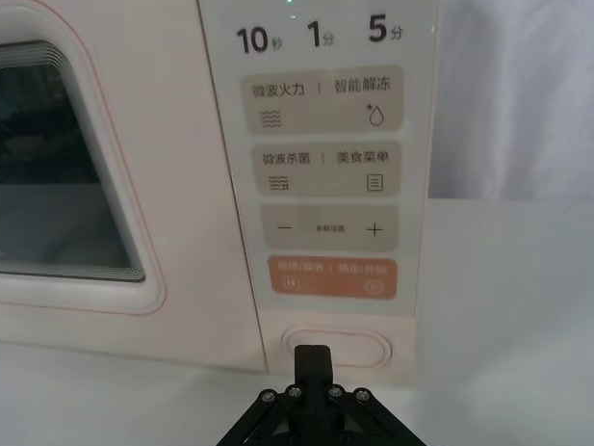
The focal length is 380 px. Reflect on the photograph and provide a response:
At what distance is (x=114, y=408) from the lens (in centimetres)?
22.5

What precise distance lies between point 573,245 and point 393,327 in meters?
0.239

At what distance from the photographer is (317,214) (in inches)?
6.30

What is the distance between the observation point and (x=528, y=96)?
0.411 meters

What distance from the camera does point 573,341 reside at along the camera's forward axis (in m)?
0.241

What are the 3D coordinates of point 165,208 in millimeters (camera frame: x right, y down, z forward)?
(-62, -7, 176)

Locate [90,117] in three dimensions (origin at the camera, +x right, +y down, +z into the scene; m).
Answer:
(-0.089, -0.046, 0.162)

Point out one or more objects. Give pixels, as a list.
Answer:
- button (334, 348)

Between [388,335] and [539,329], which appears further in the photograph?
[539,329]

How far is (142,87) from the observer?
0.485 ft

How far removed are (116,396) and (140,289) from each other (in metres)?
0.078

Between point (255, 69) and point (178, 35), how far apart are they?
3.0 cm

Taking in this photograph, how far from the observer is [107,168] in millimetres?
174

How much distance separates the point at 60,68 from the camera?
6.02 inches

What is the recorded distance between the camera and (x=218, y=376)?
23.9 centimetres

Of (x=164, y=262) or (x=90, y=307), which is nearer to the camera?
(x=164, y=262)

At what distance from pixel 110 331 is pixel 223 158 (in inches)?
5.88

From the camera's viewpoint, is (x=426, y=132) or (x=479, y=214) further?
(x=479, y=214)
